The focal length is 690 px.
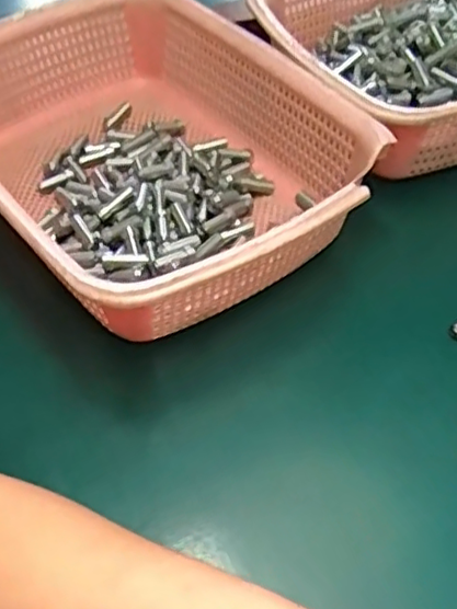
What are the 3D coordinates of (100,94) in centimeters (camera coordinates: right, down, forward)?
(-10.3, -16.9, 55.8)

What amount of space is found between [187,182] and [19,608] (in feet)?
0.960

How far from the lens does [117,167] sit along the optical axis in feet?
1.642

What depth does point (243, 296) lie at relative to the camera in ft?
1.337

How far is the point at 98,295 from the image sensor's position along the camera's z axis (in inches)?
13.12

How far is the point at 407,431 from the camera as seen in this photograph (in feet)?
1.186

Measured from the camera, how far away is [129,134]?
529 millimetres

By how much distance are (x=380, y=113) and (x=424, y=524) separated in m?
0.239

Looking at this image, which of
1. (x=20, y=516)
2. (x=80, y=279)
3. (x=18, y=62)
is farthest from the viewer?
(x=18, y=62)

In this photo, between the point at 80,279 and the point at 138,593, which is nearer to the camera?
the point at 138,593

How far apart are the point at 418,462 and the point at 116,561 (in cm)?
16.7

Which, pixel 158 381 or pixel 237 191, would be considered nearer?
pixel 158 381

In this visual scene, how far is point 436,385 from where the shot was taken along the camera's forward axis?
0.378 meters

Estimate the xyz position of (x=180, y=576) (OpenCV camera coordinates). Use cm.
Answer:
(-1.8, 10.4, 25.6)

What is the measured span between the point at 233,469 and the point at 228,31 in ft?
0.982

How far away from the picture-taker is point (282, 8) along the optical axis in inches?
21.67

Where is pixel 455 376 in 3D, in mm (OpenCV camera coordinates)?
(124, 40, 381)

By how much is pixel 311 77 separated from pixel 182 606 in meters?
0.333

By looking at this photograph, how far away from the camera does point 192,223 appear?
438mm

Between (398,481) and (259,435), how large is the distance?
0.245ft

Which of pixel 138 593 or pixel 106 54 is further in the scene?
pixel 106 54

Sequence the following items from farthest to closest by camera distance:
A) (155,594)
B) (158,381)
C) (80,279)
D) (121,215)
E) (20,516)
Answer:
(121,215)
(158,381)
(80,279)
(20,516)
(155,594)

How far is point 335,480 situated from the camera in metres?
0.353
